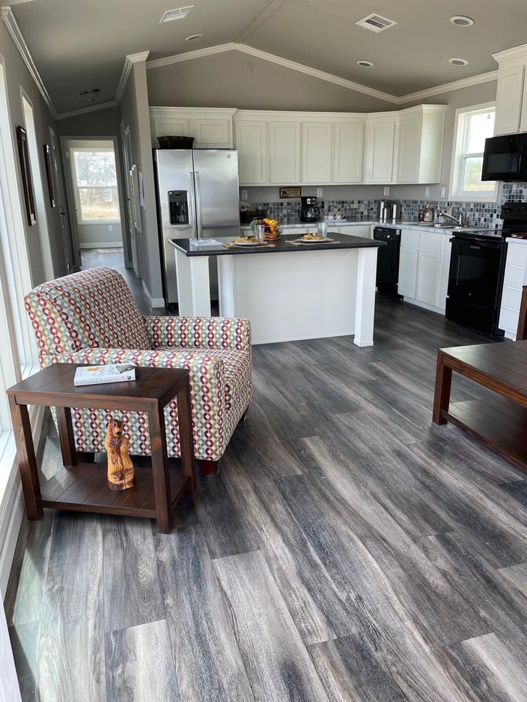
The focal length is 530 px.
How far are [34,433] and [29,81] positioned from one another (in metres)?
3.56

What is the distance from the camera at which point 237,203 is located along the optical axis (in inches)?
247

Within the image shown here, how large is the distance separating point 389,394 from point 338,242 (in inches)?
60.1

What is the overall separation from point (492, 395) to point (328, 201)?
4701mm

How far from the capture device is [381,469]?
8.59 ft

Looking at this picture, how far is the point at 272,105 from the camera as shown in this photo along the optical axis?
6944mm

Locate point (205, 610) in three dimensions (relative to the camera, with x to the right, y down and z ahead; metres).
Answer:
(-0.19, 0.85, 1.76)

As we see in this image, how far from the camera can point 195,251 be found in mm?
3988

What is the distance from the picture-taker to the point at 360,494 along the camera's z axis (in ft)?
7.91

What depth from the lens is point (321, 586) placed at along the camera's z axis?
1.86 meters

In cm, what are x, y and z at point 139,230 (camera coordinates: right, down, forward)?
(-169, -165, 730)

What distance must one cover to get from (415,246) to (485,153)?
48.1 inches

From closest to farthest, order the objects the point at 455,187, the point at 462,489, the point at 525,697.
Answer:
the point at 525,697
the point at 462,489
the point at 455,187

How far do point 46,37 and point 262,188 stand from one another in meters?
3.47

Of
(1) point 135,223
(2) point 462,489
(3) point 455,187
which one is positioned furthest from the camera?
(1) point 135,223

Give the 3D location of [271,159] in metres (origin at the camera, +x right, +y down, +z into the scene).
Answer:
(0.10, -2.45, 6.82)

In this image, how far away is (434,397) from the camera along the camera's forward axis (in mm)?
3117

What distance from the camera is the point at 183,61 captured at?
21.2 ft

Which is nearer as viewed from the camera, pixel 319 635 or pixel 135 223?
pixel 319 635

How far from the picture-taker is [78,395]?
1.93 metres

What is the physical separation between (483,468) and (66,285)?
85.7 inches

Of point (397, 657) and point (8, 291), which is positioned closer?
point (397, 657)

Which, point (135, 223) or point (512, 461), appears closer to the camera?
point (512, 461)
